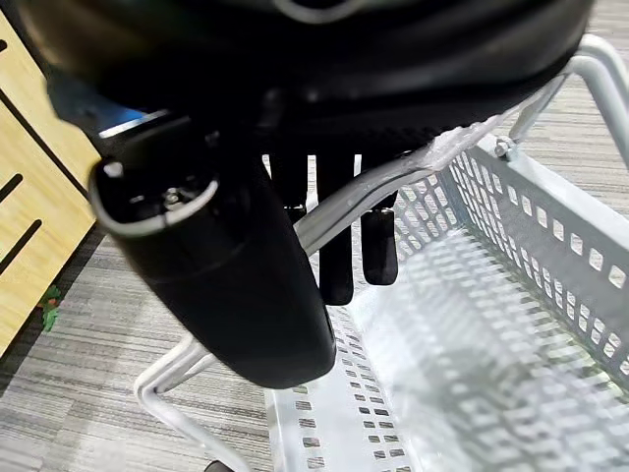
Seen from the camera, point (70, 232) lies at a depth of 73cm.
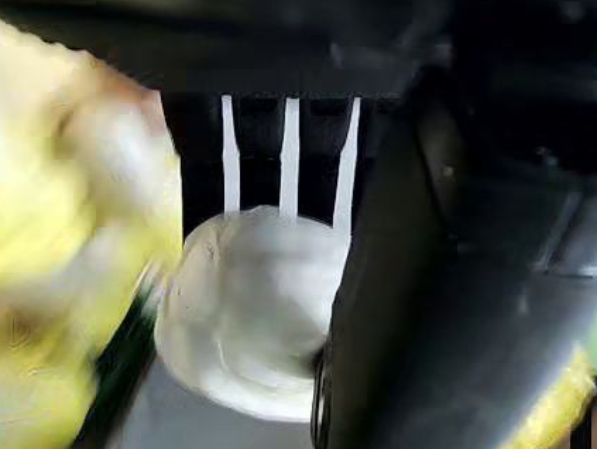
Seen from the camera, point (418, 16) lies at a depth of 5cm.
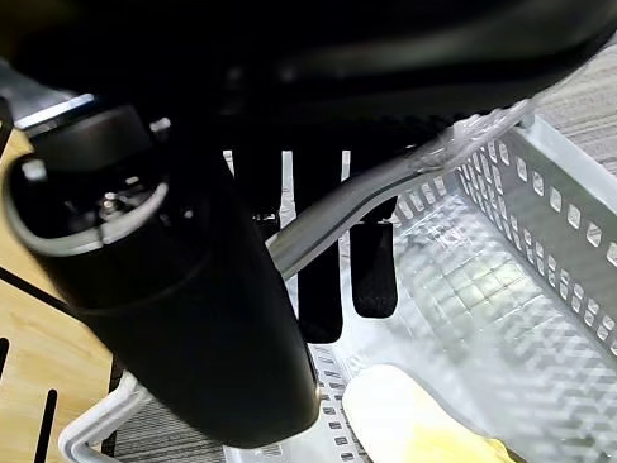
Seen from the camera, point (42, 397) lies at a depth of 48cm.
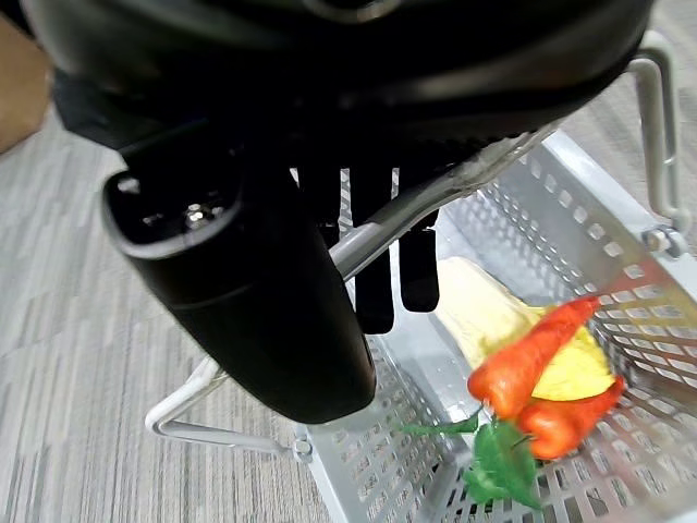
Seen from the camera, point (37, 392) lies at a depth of 97cm.
